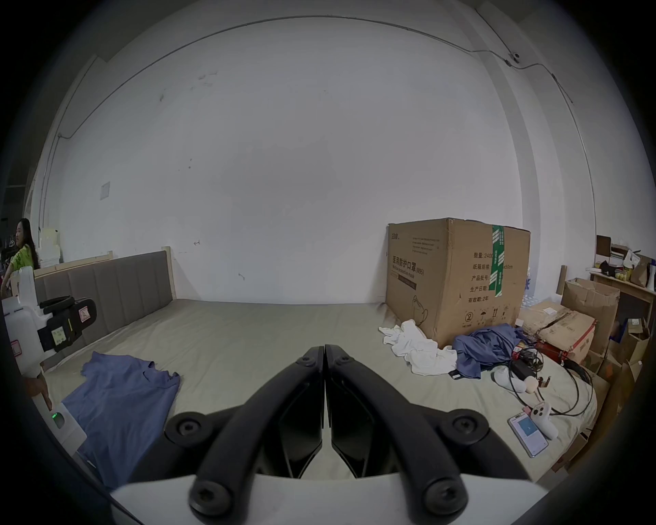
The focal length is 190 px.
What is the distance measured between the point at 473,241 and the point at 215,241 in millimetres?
1351

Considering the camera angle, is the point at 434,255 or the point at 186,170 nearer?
the point at 434,255

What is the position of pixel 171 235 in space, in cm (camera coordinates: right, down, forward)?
(-111.5, -19.6, 108.6)

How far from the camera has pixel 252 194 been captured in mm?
1078

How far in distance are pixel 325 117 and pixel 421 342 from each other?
52.25 inches

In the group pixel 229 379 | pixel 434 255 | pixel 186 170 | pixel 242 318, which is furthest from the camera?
pixel 186 170

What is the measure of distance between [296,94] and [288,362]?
152.4cm

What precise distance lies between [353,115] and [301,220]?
78.6cm

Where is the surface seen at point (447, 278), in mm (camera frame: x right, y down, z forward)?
(396, 50, 564)

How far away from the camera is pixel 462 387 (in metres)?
0.400

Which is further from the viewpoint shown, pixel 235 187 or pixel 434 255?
pixel 235 187

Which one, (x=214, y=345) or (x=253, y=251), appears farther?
(x=253, y=251)

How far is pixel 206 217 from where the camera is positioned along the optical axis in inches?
42.71

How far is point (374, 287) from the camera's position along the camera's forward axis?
119.2 centimetres

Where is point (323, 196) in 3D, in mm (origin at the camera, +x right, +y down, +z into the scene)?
(-25, -394, 1097)

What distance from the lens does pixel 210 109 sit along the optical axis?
37.65 inches

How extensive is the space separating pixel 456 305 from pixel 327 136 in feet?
3.716

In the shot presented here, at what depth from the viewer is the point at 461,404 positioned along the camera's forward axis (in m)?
0.340

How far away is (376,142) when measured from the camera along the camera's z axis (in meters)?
1.050

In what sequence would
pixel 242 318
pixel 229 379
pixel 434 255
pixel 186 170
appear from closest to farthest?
pixel 229 379
pixel 434 255
pixel 242 318
pixel 186 170

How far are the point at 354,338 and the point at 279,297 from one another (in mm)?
593

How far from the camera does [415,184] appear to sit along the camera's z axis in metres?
1.096

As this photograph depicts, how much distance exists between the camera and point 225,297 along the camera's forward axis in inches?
45.83
